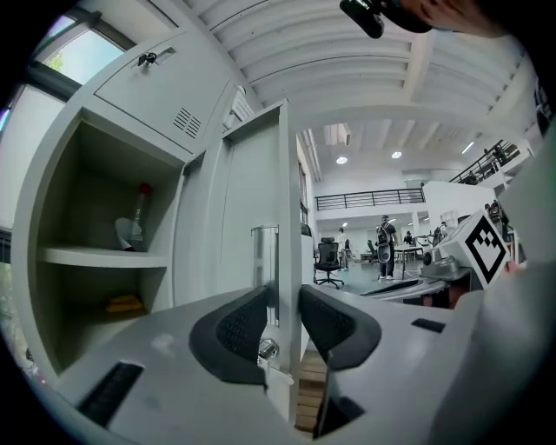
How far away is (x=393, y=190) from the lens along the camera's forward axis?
4.84 meters

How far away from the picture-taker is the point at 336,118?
124.5 centimetres

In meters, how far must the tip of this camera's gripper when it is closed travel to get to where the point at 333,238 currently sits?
3.49

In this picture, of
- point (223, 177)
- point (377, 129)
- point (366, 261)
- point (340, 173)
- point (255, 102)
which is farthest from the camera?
point (340, 173)

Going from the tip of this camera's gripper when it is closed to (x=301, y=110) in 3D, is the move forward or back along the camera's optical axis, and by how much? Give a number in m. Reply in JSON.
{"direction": "forward", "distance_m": 1.212}

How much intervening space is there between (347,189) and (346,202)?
26.22 inches

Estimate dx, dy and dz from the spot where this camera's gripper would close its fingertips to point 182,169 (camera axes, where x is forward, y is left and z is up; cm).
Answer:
(12.5, 21.7, 16.7)

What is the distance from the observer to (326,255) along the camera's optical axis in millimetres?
3109

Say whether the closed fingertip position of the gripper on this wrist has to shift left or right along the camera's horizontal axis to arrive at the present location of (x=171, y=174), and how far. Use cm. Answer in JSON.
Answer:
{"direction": "left", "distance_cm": 28.6}

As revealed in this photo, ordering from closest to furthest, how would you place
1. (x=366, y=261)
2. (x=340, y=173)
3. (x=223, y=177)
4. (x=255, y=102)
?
1. (x=223, y=177)
2. (x=255, y=102)
3. (x=366, y=261)
4. (x=340, y=173)

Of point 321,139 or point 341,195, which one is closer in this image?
point 321,139

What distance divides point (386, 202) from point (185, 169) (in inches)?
283.20

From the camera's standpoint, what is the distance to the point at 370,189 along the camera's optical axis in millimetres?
5283

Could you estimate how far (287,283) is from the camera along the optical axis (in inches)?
3.73

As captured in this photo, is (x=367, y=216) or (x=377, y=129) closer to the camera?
(x=377, y=129)

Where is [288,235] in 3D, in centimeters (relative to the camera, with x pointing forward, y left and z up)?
(10.0, -0.7, -1.0)

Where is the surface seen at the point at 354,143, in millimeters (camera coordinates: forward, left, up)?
(4434, -3002, 3184)

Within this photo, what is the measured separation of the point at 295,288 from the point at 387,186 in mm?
7222

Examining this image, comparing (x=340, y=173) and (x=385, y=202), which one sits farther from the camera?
(x=340, y=173)

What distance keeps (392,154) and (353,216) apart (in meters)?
3.44

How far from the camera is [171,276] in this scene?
18.7 cm

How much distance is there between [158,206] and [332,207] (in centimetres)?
688.3

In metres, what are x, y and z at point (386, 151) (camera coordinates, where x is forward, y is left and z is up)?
(4.372, -4.626, 3.083)

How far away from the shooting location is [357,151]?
15.728 ft

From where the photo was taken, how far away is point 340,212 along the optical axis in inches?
239.68

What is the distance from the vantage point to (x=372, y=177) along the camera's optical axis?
208.13 inches

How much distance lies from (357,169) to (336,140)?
1963 millimetres
